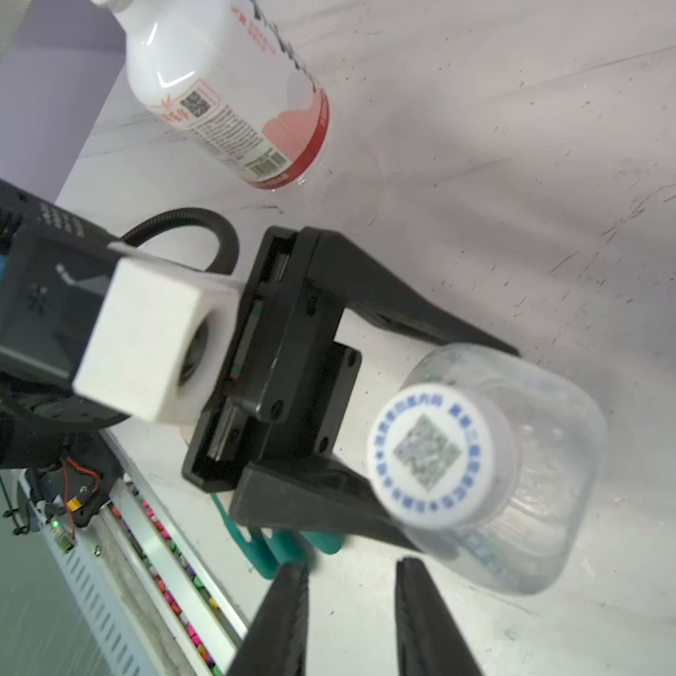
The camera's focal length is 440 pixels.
<question>If a scanner read the photo column by column starting from the right, which would it reach first: the white-wrapped bottle at 220,75 or the white bottle cap at 441,454?</question>
<answer>the white bottle cap</answer>
<question>In standard image coordinates, where y grows downward, which of the white bottle cap at 441,454 or the white-wrapped bottle at 220,75 has the larger y value?</question>
<answer>the white bottle cap</answer>
<question>For someone looking through this camera's viewfinder, is the white-wrapped bottle at 220,75 on their right or left?</question>
<answer>left</answer>
<question>Rotate this image 180 degrees: would the white bottle cap at 441,454 then appear lower than the white-wrapped bottle at 220,75?</question>
<answer>no</answer>
